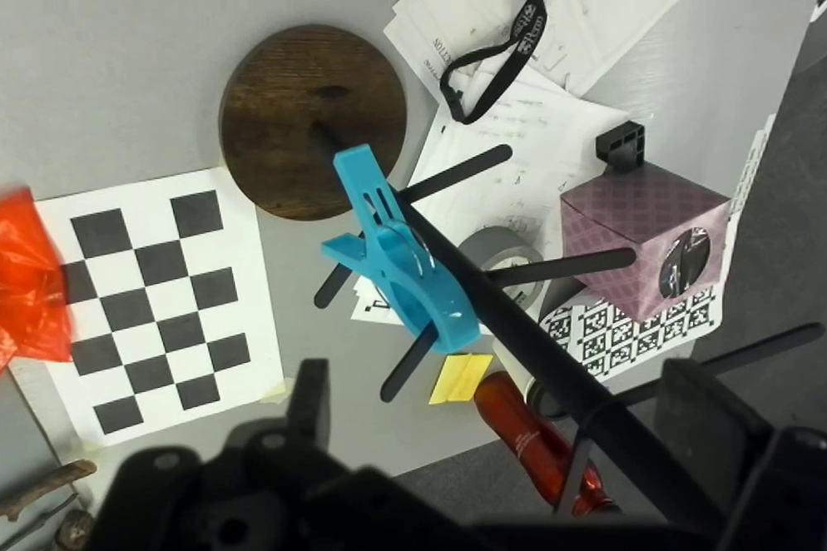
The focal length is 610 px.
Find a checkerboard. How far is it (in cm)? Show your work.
Pixel: (155, 238)
Endpoints: (72, 323), (267, 287)
Span in pixels = sqrt((267 - 72)^2 + (323 - 287)^2) = 198 px
True span: about 17.8 cm
Depth = focal length * true span / span in pixels = 610 * 17.8 / 198 = 54.8 cm
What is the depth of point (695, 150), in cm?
73.8
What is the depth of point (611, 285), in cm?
67.3
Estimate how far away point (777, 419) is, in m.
3.062
